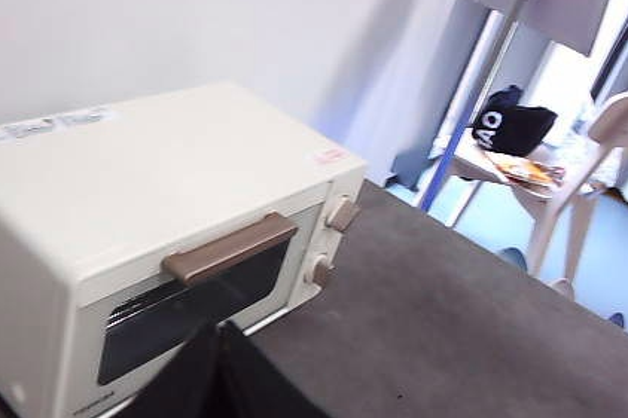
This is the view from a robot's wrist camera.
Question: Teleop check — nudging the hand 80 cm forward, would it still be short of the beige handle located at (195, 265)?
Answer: No

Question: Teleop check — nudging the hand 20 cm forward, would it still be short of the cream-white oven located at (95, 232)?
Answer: Yes

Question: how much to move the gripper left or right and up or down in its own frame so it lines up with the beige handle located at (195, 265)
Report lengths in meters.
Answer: 0.018 m left / 0.145 m down

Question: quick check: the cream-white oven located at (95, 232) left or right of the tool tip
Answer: Left

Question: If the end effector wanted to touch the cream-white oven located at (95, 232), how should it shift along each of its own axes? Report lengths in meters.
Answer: 0.089 m left / 0.115 m down / 0.342 m forward

